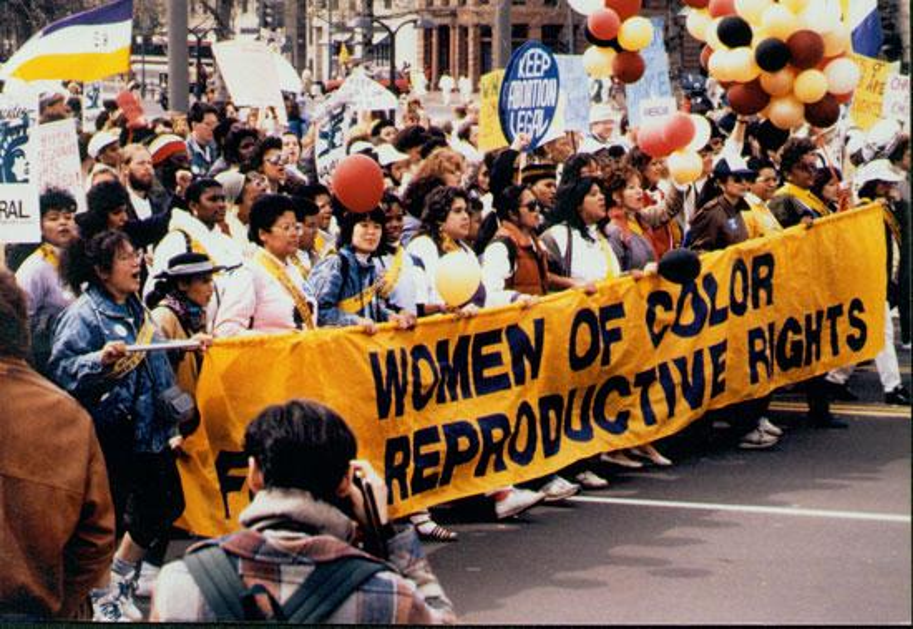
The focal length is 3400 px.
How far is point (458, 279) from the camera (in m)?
14.287
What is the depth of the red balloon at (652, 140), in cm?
1843.9
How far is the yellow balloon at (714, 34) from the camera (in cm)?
1790.3
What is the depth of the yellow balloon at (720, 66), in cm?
1705.5
